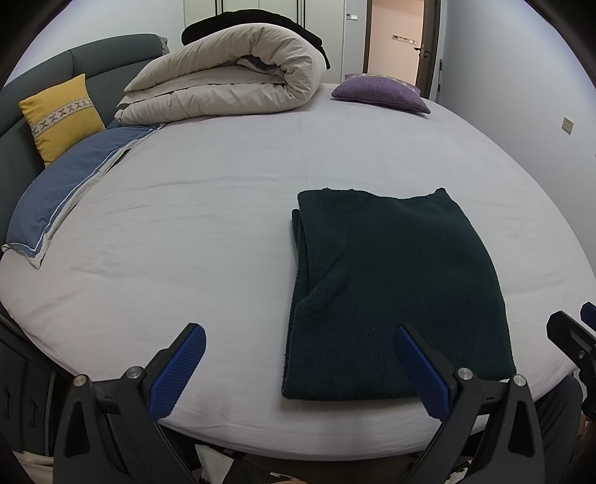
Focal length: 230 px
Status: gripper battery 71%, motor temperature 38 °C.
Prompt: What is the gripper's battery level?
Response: The gripper's battery level is 71%.

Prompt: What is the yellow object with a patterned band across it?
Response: It is a cushion leaning against the headboard.

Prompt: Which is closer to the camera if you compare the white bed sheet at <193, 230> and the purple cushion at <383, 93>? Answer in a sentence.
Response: Of the purple cushion at <383, 93> and the white bed sheet at <193, 230>, the one nearer the lens is the white bed sheet.

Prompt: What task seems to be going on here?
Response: Folding clothing on a bed.

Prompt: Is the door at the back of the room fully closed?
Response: No, it's open.

